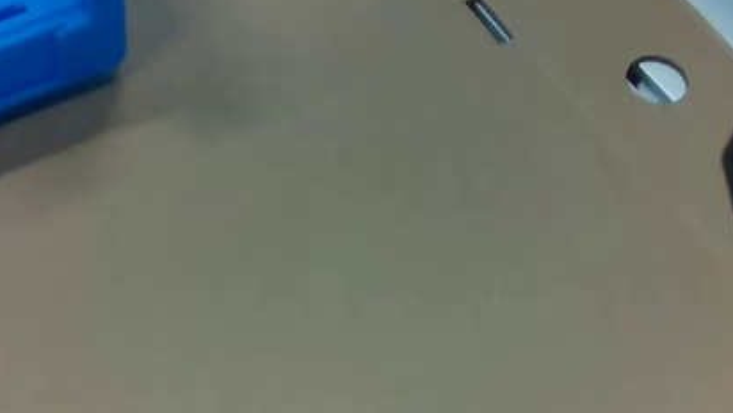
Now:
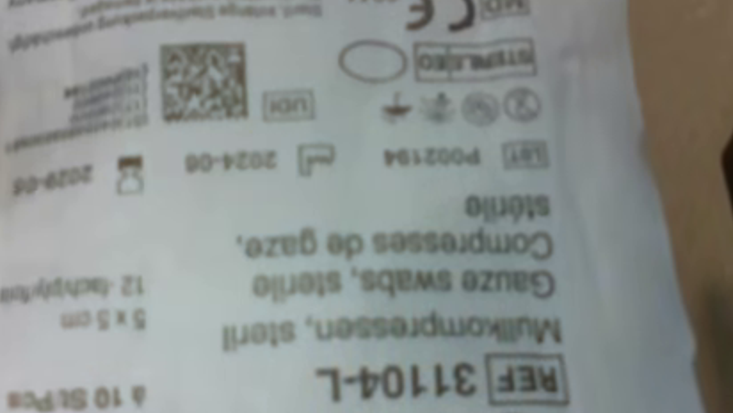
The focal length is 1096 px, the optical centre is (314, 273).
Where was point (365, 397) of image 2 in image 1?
out of view
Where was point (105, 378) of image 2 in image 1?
out of view
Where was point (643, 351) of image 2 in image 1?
out of view
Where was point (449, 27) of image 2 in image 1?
out of view
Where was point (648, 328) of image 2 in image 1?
out of view
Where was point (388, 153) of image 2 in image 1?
out of view
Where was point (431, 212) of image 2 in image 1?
out of view
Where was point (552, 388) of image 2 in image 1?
out of view
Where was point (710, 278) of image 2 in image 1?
out of view
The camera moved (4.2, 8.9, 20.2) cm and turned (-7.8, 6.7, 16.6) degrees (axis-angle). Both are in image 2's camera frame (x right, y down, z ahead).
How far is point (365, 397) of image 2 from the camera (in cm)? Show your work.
Same point in image 1: out of view, so can't triangulate
Depth ≈ 9.5 cm
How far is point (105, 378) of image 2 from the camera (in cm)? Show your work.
Same point in image 1: out of view, so can't triangulate
Depth ≈ 9.7 cm
